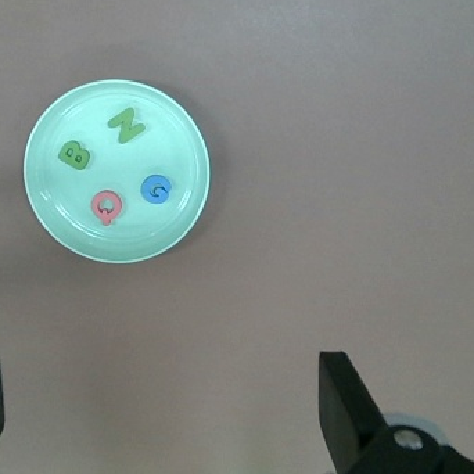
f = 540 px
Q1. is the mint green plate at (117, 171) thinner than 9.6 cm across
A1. no

